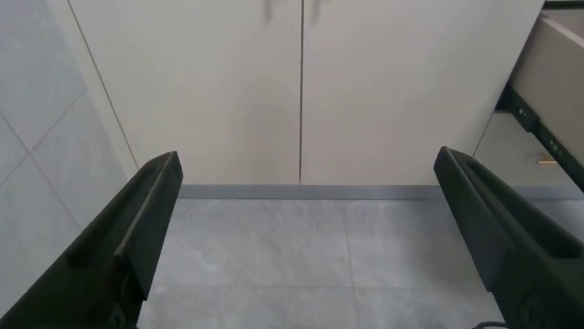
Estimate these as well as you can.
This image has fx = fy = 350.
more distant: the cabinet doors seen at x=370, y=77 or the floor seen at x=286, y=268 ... The floor
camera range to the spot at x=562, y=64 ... 0.583 meters
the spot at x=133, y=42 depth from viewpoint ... 0.649 meters
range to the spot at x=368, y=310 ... 0.776 meters
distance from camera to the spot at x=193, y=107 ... 0.747 meters
